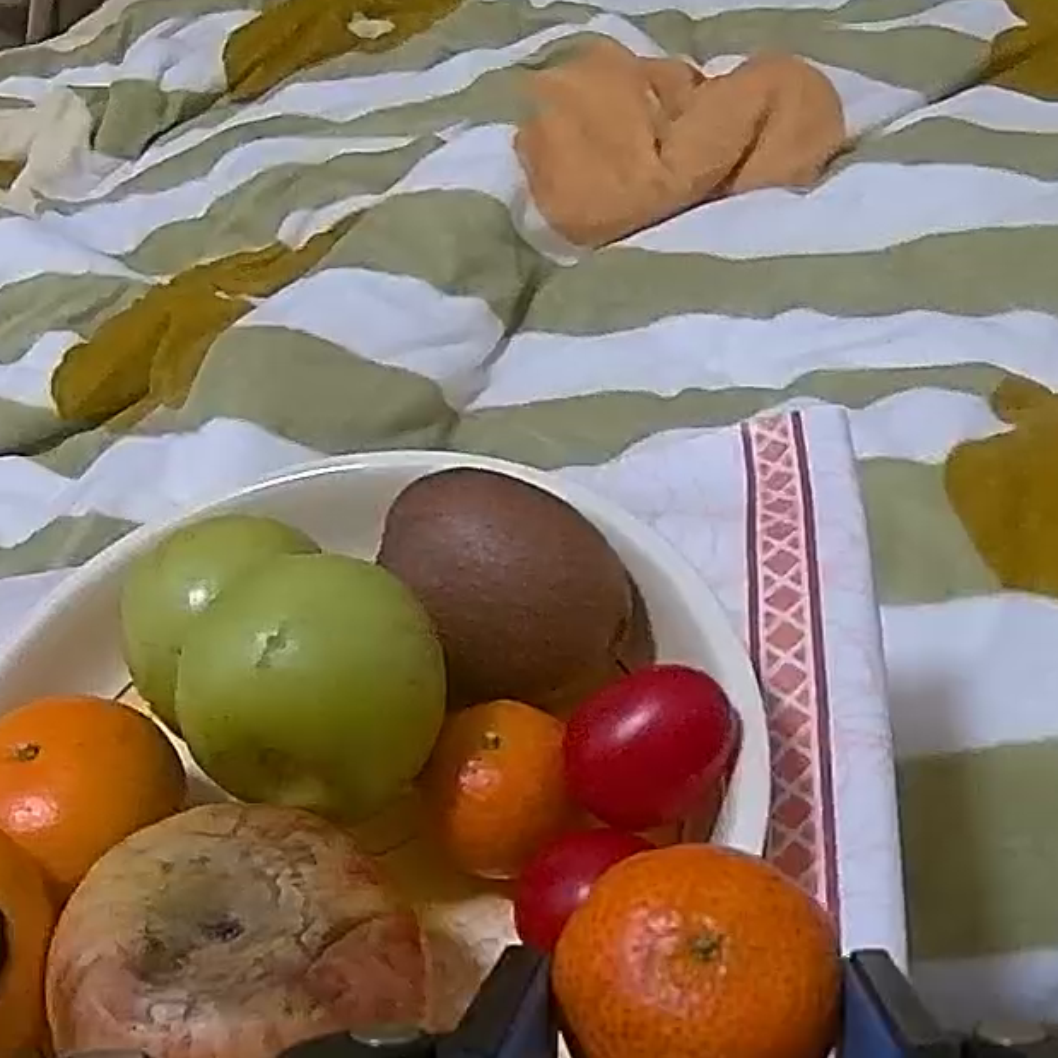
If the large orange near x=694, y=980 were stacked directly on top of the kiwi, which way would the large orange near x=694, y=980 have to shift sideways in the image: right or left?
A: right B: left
B: left
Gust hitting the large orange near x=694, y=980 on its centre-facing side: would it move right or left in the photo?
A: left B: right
B: right
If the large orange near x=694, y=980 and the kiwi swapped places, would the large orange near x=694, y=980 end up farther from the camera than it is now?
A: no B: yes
B: yes
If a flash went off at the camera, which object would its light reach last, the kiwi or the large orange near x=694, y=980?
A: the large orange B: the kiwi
B: the kiwi
